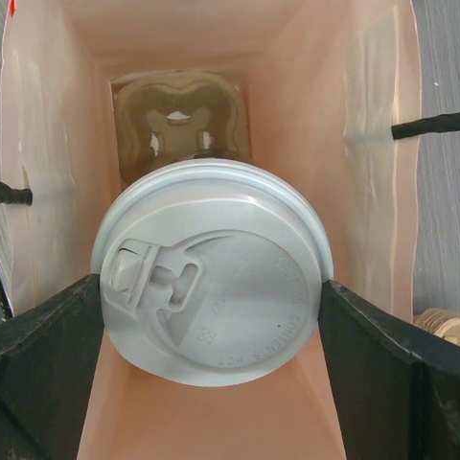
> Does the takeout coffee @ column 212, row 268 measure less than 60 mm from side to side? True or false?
False.
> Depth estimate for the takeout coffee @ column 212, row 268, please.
Maybe 14 cm.
